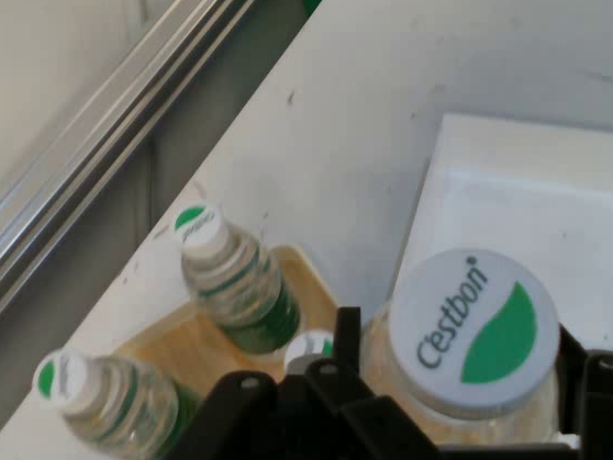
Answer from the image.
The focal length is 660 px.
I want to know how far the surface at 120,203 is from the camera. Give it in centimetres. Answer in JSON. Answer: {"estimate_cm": 91}
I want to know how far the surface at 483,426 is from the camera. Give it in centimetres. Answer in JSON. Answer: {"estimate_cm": 14}
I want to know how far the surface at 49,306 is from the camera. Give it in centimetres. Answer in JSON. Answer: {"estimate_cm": 85}
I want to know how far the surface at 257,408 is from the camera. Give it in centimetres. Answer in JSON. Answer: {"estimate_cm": 13}
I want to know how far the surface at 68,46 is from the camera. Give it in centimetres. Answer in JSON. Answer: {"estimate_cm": 71}
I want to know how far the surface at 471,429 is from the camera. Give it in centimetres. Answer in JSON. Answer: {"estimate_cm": 15}
